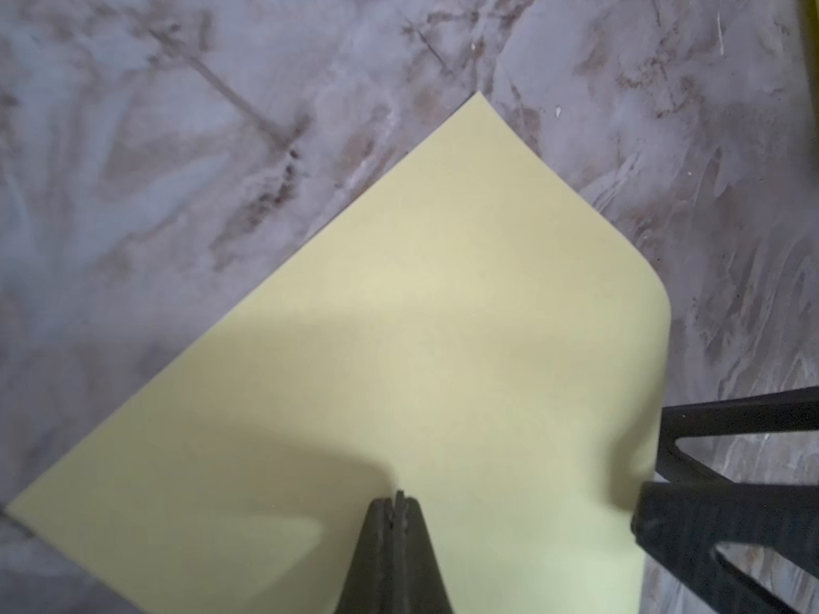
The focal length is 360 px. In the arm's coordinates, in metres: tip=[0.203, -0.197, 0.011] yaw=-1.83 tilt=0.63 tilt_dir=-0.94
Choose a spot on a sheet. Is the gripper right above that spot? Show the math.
Sheet: at (443, 315)
Where the gripper would land: (392, 507)
Error right in the image ≈ 0.016 m
Error up in the image ≈ 0.049 m
Image right, in the arm's axes = (cos(yaw), sin(yaw)) = (cos(-1.83), sin(-1.83)) = (-0.256, -0.967)
Image up, in the arm's axes = (-sin(yaw), cos(yaw)) = (0.967, -0.256)
Move = error right × image right + error up × image up = 0.016 × (-0.256, -0.967) + 0.049 × (0.967, -0.256) = (0.043, -0.028) m
Target = tip + move = (0.203, -0.197) + (0.043, -0.028) = (0.246, -0.225) m
Distance to move = √(0.043² + (-0.028)²) = 0.051 m
Lined up (within 0.02 m)? 0.051 ≥ 0.02, so no
